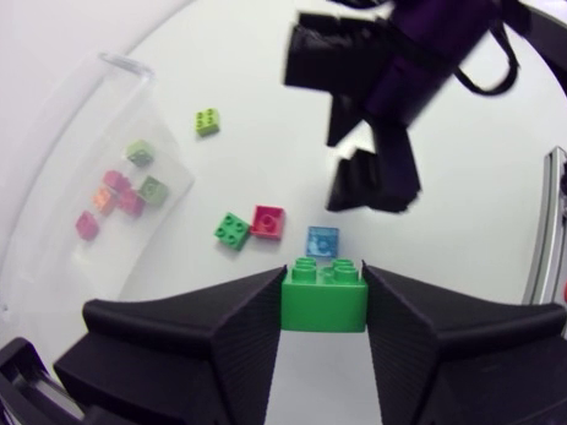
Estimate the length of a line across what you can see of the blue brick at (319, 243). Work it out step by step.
Physical size ≈ 3.3 cm
Edge pixels: (306, 243), (338, 245)
Size in pixels = √((338 - 306)² + (245 - 243)²) = 32 px
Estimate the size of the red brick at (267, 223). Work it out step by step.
Physical size ≈ 3.5 cm
Edge pixels: (265, 237), (270, 206)
Size in pixels = √((270 - 265)² + (237 - 206)²) = 31 px
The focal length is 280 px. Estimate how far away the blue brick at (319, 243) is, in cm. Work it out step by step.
Depth = focal length × physical size / size in pixels = 280 × 3.3 / 32 = 28.9 cm
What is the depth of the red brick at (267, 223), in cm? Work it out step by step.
Depth = focal length × physical size / size in pixels = 280 × 3.5 / 31 = 31.6 cm
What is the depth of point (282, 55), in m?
0.425
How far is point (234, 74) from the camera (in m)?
0.412
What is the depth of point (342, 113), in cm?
25.0
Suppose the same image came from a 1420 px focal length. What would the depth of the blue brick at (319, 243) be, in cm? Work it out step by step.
Depth = focal length × physical size / size in pixels = 1420 × 3.3 / 32 = 146.4 cm
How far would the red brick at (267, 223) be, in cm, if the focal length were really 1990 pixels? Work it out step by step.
Depth = focal length × physical size / size in pixels = 1990 × 3.5 / 31 = 224.7 cm
